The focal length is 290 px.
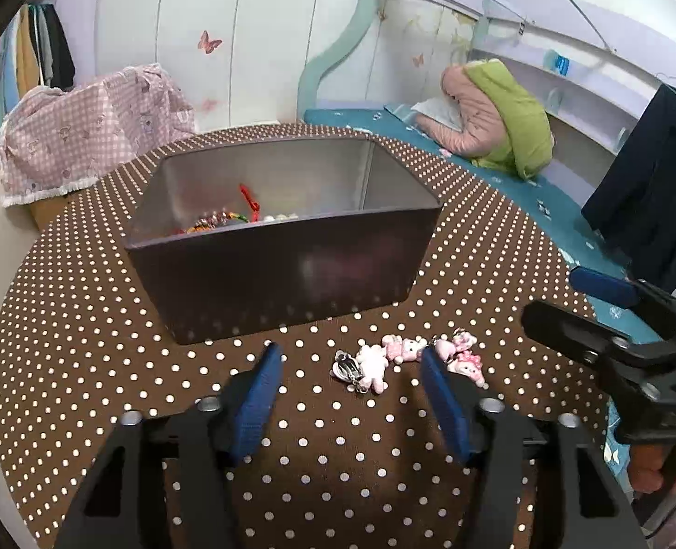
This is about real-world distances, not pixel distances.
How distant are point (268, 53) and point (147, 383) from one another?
5.081 feet

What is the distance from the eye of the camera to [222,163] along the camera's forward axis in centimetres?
16.2

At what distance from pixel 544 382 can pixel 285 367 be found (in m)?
0.154

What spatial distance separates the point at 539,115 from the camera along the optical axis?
0.934 metres

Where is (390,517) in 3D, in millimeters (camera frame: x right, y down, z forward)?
(21, 102, 85)

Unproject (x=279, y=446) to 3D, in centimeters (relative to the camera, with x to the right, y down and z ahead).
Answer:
(-2.6, 7.4, 10.5)

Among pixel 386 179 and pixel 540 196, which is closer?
pixel 386 179

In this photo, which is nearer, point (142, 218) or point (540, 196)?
point (142, 218)

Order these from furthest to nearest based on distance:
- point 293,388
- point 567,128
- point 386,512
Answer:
point 567,128
point 293,388
point 386,512

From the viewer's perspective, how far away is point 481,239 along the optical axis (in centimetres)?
23.0

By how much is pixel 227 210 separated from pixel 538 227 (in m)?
0.313

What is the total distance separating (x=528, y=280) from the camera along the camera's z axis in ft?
0.647

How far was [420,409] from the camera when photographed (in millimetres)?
123

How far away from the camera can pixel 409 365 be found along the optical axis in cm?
14.0

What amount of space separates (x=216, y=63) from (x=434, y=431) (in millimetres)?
1583

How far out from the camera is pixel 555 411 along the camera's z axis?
4.66 inches

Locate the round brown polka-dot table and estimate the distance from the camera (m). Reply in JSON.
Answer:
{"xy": [119, 349], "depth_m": 0.123}

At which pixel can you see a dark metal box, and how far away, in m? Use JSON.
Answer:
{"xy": [281, 238], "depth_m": 0.107}

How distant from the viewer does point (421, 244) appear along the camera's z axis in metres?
0.139
